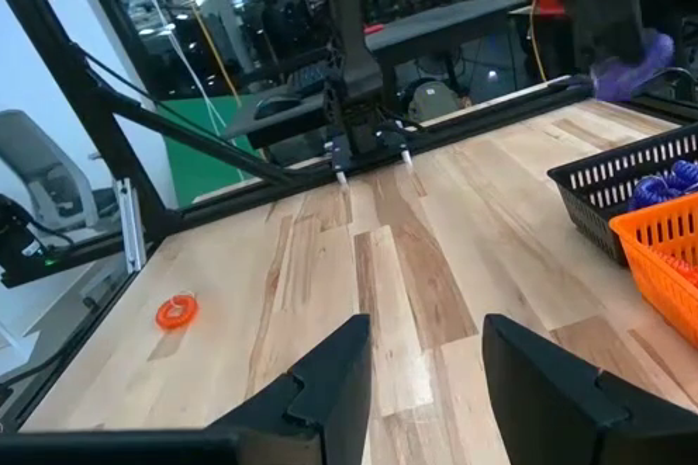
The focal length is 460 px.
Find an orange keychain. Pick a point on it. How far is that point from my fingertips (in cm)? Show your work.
Where the fingertips would meet: at (435, 333), depth ≈ 10.9 cm
Orange keychain: at (178, 309), depth ≈ 49.9 cm
Forward = object depth - fingertip depth = 49.9 - 10.9 = 39.0 cm
Right of the fingertips ≈ -24.4 cm
Down from the fingertips ≈ 4.1 cm
Distance = sqrt(forward^2 + right^2 + down^2) = sqrt(39.0^2 + (-24.4)^2 + 4.1^2) = 46.2 cm
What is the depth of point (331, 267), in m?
0.486
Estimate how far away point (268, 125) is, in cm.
108.1
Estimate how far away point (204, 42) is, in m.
3.399
